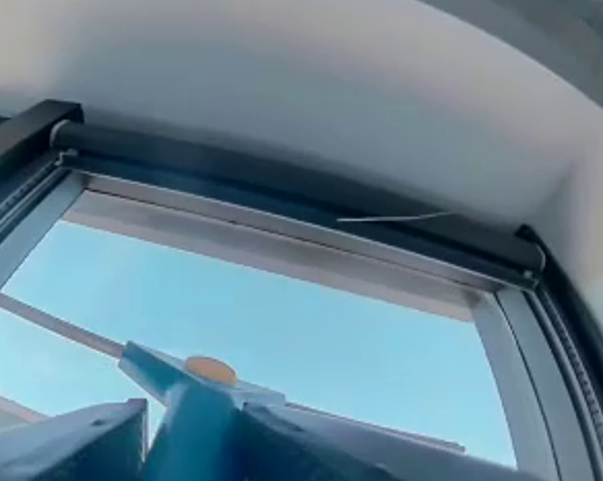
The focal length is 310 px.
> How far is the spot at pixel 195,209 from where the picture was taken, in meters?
Estimated at 0.432 m.
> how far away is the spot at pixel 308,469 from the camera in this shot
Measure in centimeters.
It's about 7.5 cm away.
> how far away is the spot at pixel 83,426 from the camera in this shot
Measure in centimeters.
The spot at pixel 83,426 sits about 6.5 cm away.
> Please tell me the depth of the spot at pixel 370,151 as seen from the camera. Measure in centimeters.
About 49.9 cm from the camera.
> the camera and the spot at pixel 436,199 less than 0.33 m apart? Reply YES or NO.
NO
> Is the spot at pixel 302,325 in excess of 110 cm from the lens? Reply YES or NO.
NO
